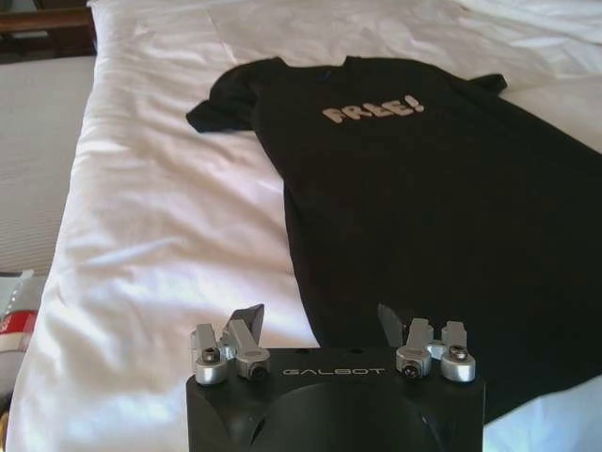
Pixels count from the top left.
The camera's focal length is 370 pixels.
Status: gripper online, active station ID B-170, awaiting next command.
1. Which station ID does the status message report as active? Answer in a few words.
Station B-170
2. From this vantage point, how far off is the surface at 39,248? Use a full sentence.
Along the camera's viewing axis, the surface at 39,248 is 62.1cm out.
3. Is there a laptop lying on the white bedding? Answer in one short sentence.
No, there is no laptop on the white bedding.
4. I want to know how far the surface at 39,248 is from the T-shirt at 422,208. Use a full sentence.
From the surface at 39,248 to the T-shirt at 422,208 it is 61.8cm.
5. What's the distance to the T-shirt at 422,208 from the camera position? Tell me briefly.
The T-shirt at 422,208 appears at a camera distance of 40.9cm.
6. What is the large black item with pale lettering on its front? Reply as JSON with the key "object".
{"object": "T-shirt"}
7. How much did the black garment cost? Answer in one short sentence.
The photo can't show how much the garment cost.
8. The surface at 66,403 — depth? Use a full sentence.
Seen from the camera, the surface at 66,403 lies at a depth of 26.5cm.
